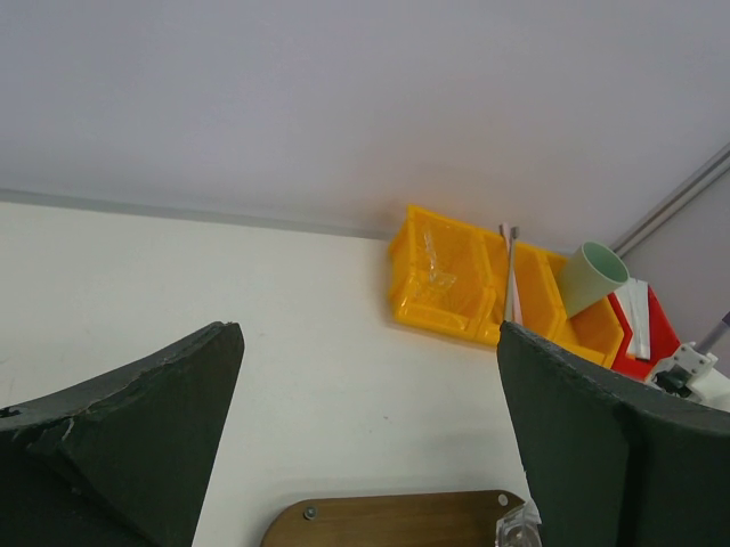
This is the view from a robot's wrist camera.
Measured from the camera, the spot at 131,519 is 84 mm away.
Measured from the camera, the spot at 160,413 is 96 mm away.
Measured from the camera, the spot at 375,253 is 690 mm away.
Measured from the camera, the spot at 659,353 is 728 mm away.
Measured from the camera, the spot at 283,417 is 474 mm away.
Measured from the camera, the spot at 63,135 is 501 mm away.
